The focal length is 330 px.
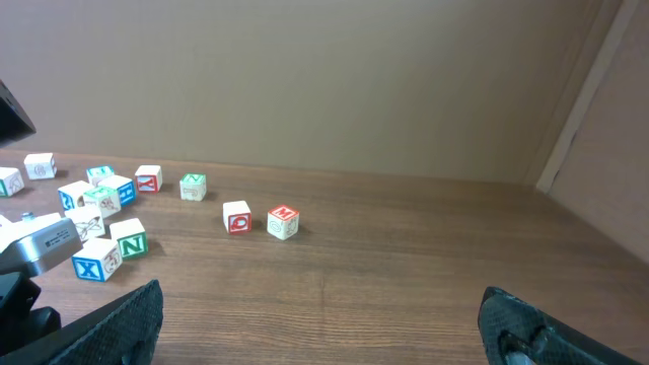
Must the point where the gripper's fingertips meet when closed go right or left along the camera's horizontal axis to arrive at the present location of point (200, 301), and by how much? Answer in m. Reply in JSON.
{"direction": "left", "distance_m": 0.119}

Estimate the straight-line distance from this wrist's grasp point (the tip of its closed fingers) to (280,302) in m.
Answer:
0.256

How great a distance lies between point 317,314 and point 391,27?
1.501 ft

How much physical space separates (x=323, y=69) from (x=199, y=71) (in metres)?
0.208

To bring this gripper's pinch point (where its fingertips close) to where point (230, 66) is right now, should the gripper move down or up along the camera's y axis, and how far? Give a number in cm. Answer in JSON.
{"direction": "up", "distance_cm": 22.6}

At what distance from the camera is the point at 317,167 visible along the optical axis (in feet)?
2.106

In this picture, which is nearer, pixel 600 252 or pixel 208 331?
pixel 208 331

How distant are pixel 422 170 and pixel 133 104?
54.7 centimetres

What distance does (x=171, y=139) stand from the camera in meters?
0.594

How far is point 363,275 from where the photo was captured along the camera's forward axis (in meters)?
0.384

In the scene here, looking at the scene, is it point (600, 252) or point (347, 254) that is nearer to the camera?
point (347, 254)

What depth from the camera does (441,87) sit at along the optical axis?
23.27 inches

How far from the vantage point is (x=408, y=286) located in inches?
14.75

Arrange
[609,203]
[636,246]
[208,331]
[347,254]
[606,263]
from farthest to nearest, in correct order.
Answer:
[609,203]
[636,246]
[606,263]
[347,254]
[208,331]

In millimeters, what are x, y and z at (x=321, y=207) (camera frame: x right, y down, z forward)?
(1, 41, 513)

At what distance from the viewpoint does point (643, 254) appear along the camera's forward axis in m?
0.489

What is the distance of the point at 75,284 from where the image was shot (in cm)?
32.2

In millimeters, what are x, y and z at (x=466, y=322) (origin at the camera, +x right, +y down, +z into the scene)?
(149, 145, 335)

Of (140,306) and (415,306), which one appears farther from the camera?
(415,306)

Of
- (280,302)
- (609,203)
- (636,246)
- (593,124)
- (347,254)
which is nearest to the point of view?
(280,302)

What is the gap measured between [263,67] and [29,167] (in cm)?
38.1

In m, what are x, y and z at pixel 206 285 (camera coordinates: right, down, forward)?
(-0.120, 0.108, 0.342)

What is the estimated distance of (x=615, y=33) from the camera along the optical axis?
1.840 feet

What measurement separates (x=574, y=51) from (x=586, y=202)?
271mm

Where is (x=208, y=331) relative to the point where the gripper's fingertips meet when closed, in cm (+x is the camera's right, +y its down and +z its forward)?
(-10.1, 9.9, 19.8)

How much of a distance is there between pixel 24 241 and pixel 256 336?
187 mm

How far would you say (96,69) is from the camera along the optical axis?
532mm
